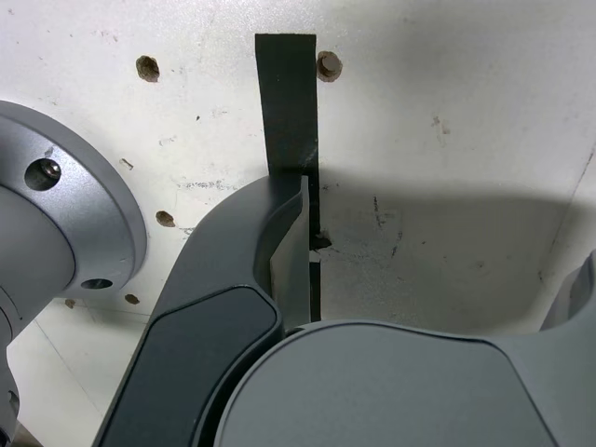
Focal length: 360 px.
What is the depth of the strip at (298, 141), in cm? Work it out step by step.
True span: about 1.8 cm
Edges: (266, 142), (317, 141)
Span in the image = sqrt((317 - 266)^2 + (142 - 141)^2) = 51 px
Distance from the camera = focal length * true span / span in the image = 360 * 1.8 / 51 = 12.7 cm
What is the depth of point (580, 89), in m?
0.103
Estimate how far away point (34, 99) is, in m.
0.138
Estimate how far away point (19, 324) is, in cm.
14.4
